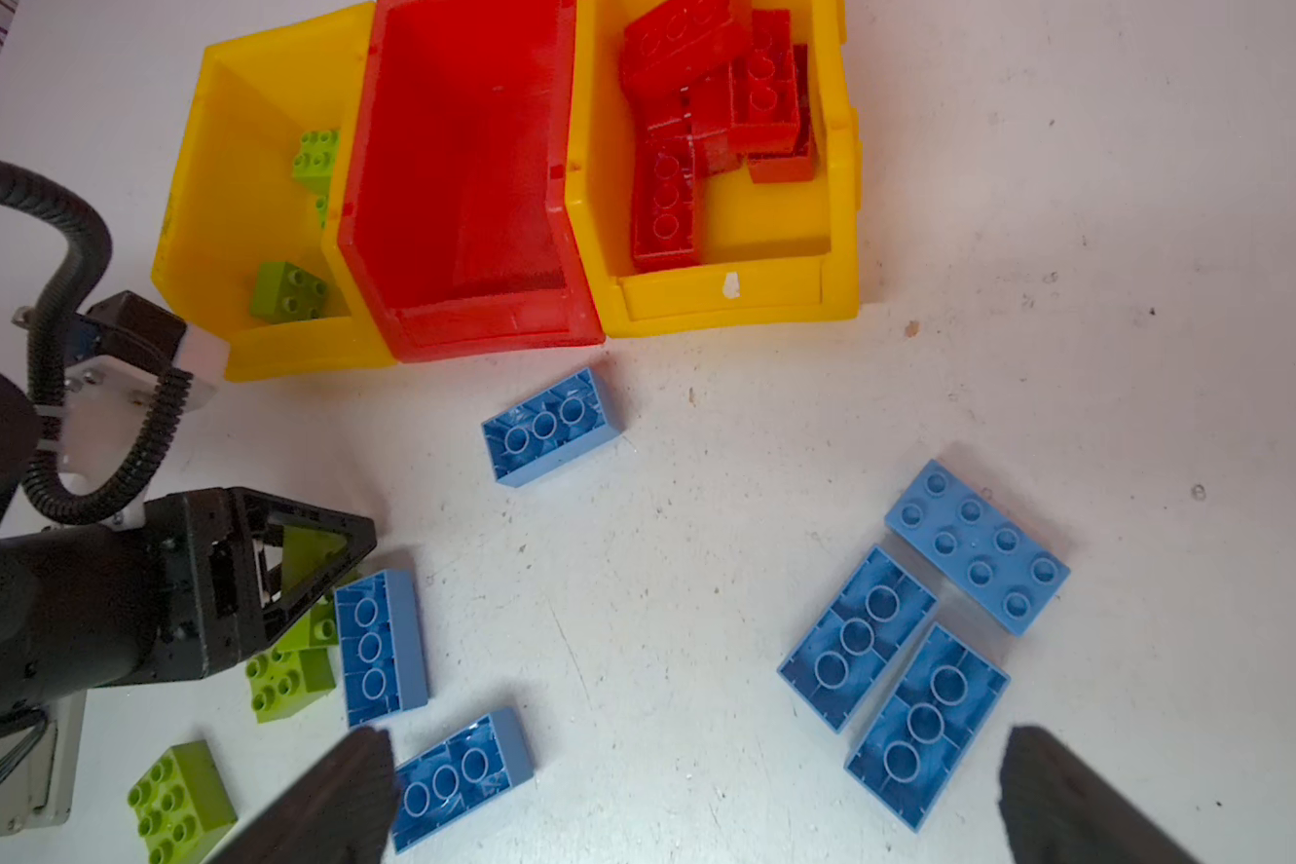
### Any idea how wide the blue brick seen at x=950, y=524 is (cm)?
I'd put it at 3.2 cm.

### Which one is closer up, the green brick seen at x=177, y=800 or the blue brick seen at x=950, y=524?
Closer: the blue brick

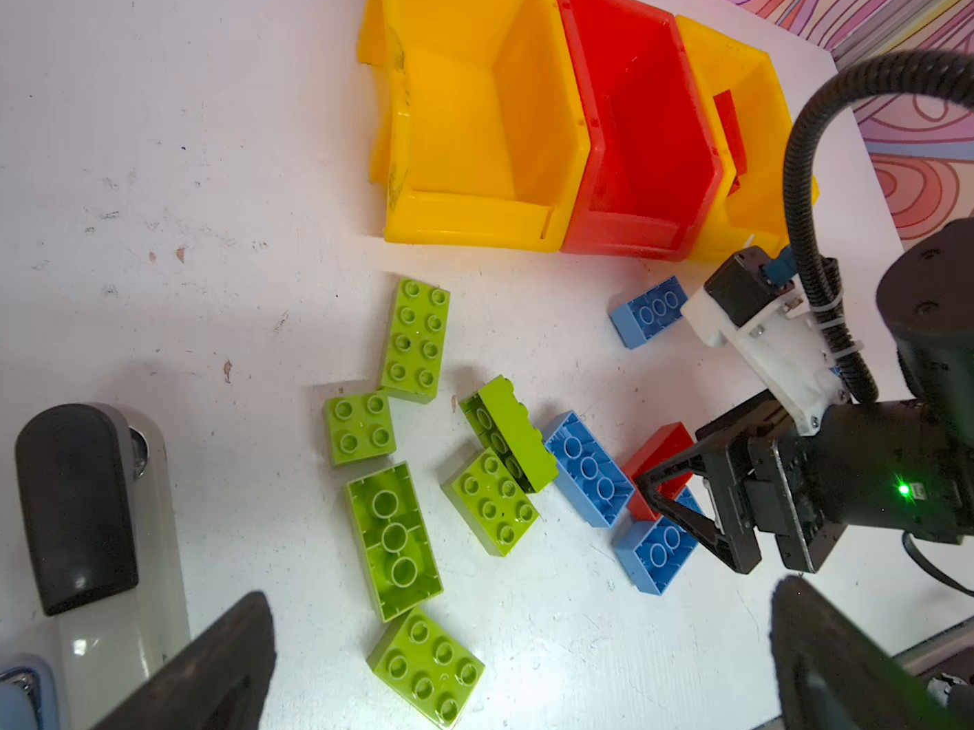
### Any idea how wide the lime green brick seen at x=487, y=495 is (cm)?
I'd put it at 4.7 cm.

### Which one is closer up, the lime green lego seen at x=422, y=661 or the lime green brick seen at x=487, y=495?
Closer: the lime green lego

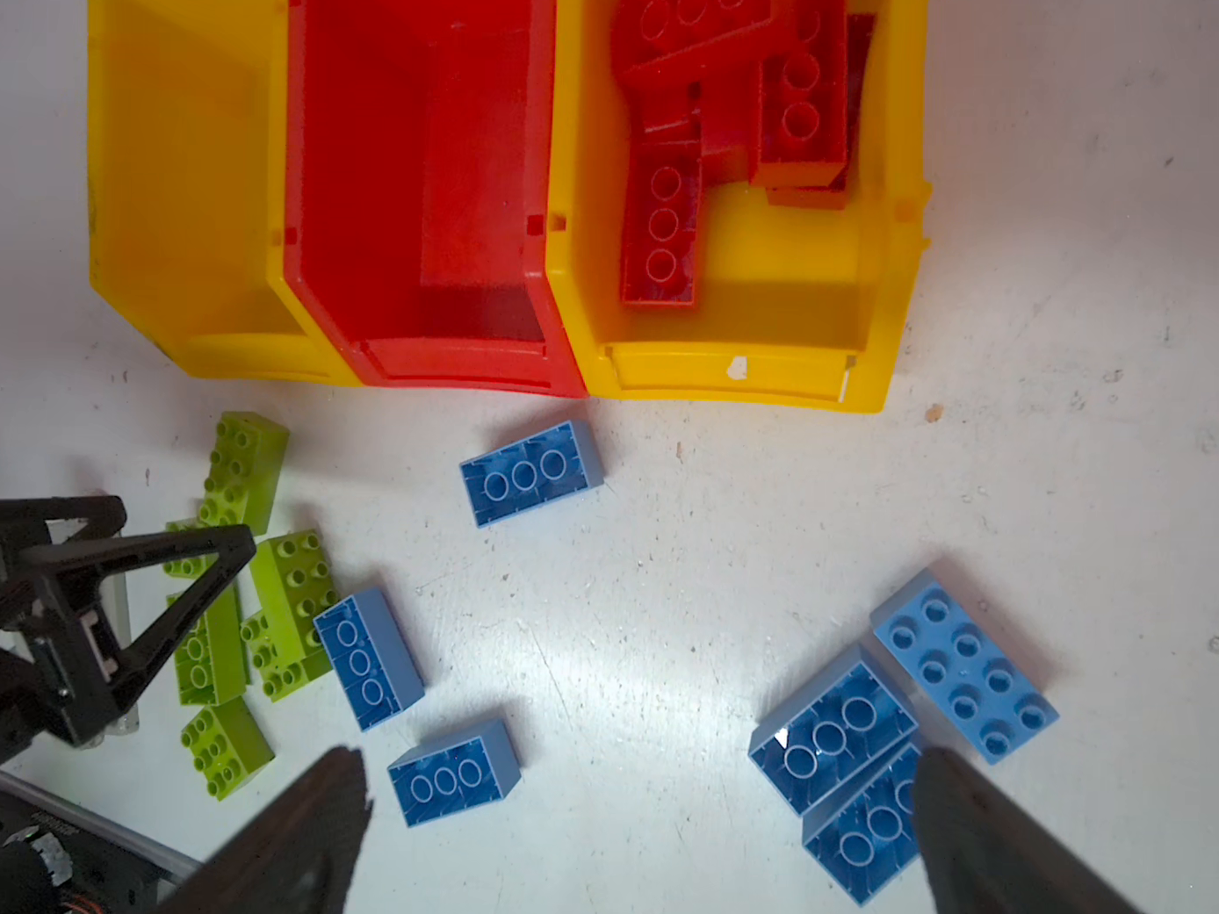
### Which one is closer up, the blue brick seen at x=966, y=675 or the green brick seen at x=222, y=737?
Closer: the blue brick

